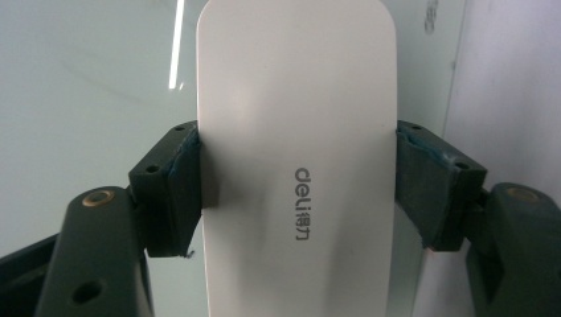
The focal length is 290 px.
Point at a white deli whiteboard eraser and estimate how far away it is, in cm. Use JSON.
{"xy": [297, 79], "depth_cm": 8.7}
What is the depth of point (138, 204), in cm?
6.8
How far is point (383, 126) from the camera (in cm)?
8.9
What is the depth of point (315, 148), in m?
0.09
